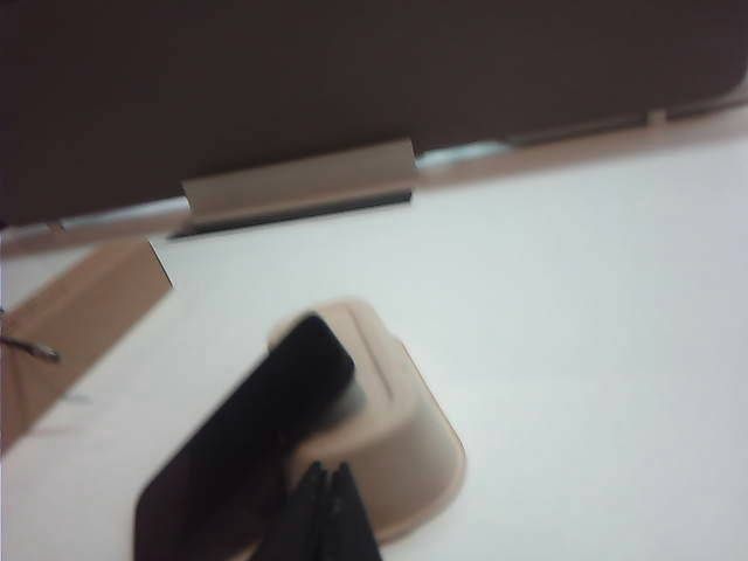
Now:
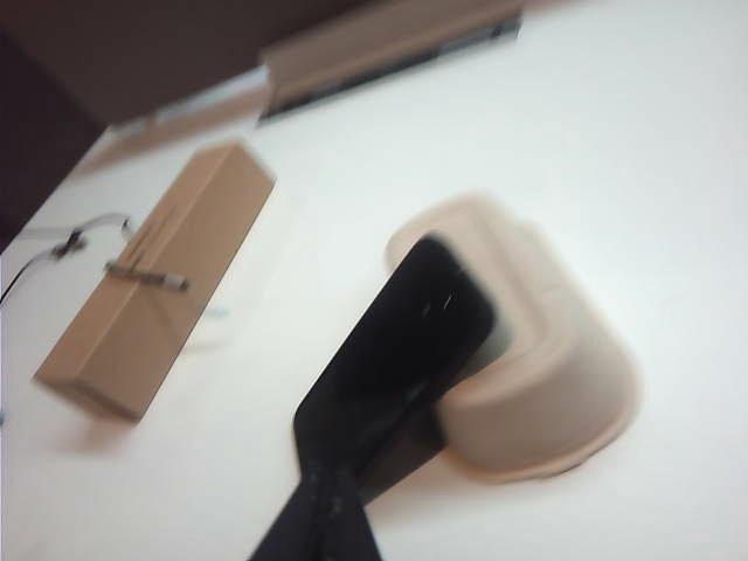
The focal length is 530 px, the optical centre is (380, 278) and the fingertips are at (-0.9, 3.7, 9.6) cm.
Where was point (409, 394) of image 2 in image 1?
[263, 447]
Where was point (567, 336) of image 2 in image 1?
[411, 400]
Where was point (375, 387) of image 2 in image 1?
[232, 449]
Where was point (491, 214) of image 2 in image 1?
[366, 314]
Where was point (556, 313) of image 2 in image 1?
[405, 387]
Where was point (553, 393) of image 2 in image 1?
[392, 453]
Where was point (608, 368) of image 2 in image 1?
[441, 438]
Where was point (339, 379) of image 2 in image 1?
[198, 449]
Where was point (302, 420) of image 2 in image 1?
[148, 498]
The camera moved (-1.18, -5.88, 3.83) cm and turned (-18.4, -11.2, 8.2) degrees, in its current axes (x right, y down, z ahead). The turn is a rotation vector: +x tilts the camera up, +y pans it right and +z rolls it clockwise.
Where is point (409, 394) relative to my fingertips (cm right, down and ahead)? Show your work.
Same point in image 1: (263, 447)
Lens distortion: small
Without the rotation = (263, 447) rotated by (18.4, 11.2, -8.2) degrees = (384, 277)
Parallax in y = 277 - 394 = -117 px
Pixels from centre = 277 - 278 = -1 px
Depth = (focal length · move down - pixels from centre · move ahead) / parallax = (530 · (-5.88) - (-1) · 3.83) / (-117) = (-3116.4 - (-3.83)) / (-117) = -3112.57 / (-117) = 26.6 cm
Right of the camera = (x - centre x) · depth / focal length = (409 - 380) · 26.6 / 530 = 1.5 cm
Down from the camera = (y - centre y) · depth / focal length = (394 - 278) · 26.6 / 530 = 5.8 cm
Offset = (right, down, depth) - fingertips = (1.5, 5.8, 26.6) - (-0.9, 3.7, 9.6) = (2.4, 2.1, 17.0) cm
Between the fingers? no
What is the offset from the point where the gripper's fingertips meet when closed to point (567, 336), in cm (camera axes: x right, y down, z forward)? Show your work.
Same point in image 1: (411, 400)
Lens distortion: small
Without the rotation = (411, 400) rotated by (18.4, 11.2, -8.2) degrees = (522, 215)
Parallax in y = 215 - 336 = -121 px
Pixels from centre = 215 - 278 = -63 px
Depth = (focal length · move down - pixels from centre · move ahead) / parallax = (530 · (-5.88) - (-63) · 3.83) / (-121) = (-3116.4 - (-241.29)) / (-121) = -2875.11 / (-121) = 23.8 cm
Right of the camera = (x - centre x) · depth / focal length = (567 - 380) · 23.8 / 530 = 8.4 cm
Down from the camera = (y - centre y) · depth / focal length = (336 - 278) · 23.8 / 530 = 2.6 cm
Offset = (right, down, depth) - fingertips = (8.4, 2.6, 23.8) - (-0.9, 3.7, 9.6) = (9.3, -1.1, 14.2) cm
Between the fingers? no
